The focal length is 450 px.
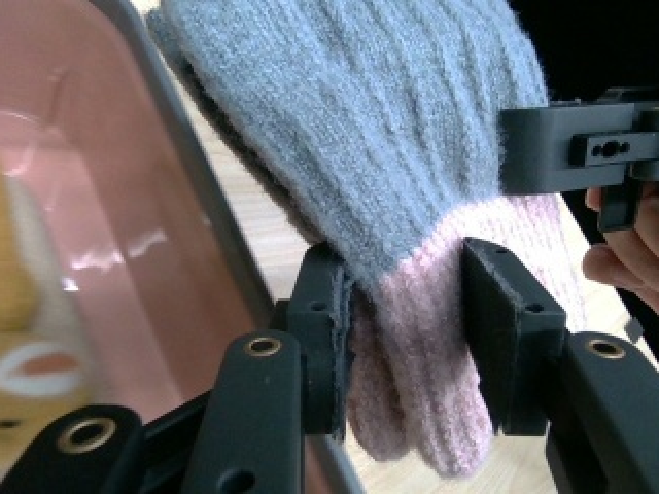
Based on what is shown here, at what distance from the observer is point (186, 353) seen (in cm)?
19.6

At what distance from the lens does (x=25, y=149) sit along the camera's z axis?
219 mm

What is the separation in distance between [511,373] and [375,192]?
41 millimetres

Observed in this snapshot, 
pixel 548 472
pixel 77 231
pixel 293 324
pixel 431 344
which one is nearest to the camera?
pixel 293 324

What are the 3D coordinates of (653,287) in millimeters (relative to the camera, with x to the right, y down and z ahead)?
(135, 17, 174)

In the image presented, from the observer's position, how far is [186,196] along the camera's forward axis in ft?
0.555

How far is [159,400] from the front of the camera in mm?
202

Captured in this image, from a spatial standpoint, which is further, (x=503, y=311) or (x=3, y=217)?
(x=3, y=217)

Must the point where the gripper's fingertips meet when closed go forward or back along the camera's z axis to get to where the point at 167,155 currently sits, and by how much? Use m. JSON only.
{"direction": "forward", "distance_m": 0.062}

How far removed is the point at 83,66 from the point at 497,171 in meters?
0.183

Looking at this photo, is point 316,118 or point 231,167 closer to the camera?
point 316,118

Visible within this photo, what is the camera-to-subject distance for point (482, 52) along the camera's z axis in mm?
102

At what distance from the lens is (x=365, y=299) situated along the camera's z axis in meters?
0.093

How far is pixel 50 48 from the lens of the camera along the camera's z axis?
0.196m

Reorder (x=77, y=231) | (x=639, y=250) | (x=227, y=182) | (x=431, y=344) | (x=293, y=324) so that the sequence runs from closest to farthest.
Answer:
(x=293, y=324)
(x=431, y=344)
(x=639, y=250)
(x=77, y=231)
(x=227, y=182)

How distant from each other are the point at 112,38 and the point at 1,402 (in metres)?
0.136

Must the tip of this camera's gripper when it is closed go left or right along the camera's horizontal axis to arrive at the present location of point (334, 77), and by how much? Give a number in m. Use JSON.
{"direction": "left", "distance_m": 0.019}

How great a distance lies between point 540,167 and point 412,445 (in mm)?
78

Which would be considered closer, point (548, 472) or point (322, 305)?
point (322, 305)

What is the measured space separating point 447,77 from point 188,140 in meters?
0.104

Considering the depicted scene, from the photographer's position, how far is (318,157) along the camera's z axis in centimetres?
8.5

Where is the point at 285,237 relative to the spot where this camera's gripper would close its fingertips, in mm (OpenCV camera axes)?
(-47, -12, 174)

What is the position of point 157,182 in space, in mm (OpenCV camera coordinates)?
(-68, -26, 183)

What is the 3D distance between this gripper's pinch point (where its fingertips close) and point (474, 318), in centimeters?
2.5

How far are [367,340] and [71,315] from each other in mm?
142

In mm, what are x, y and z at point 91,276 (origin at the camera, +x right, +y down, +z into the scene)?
(-107, 14, 210)

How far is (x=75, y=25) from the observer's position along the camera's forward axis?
0.185 meters
